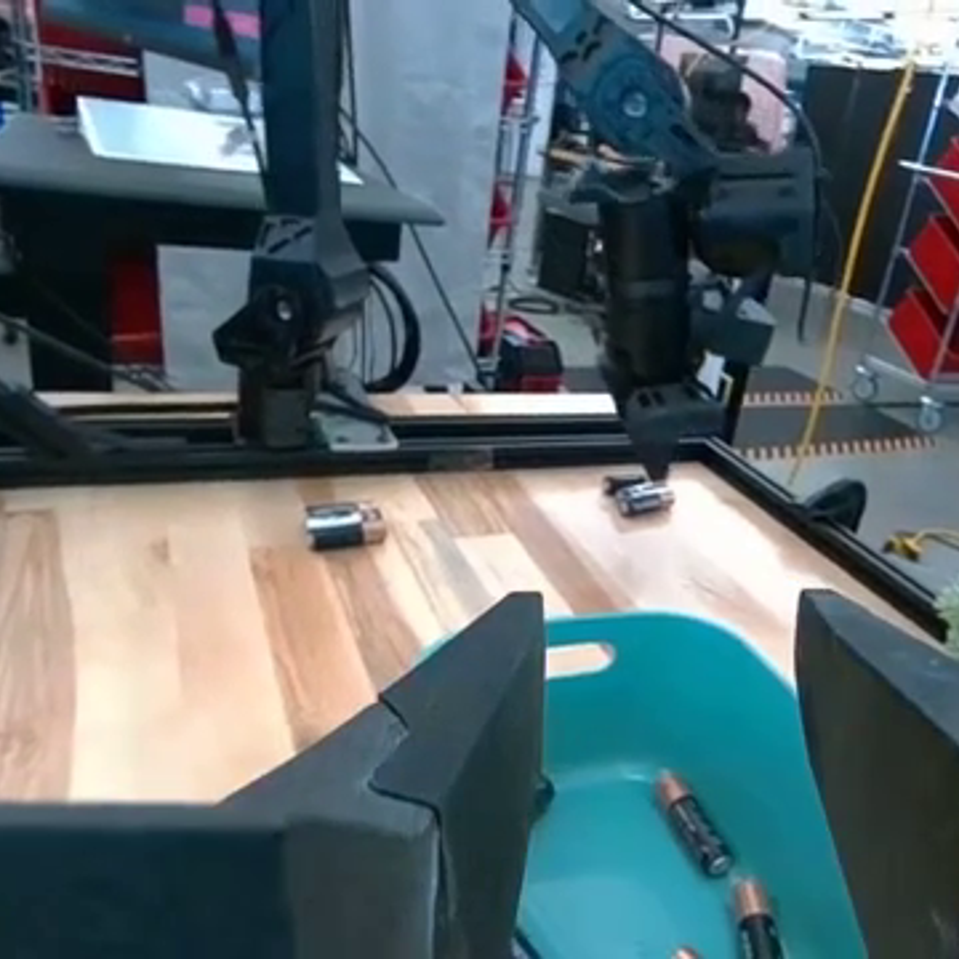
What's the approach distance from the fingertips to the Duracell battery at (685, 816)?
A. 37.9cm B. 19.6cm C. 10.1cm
B
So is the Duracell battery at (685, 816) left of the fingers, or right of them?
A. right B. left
A
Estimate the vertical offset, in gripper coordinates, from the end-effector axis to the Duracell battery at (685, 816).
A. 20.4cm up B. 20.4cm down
B
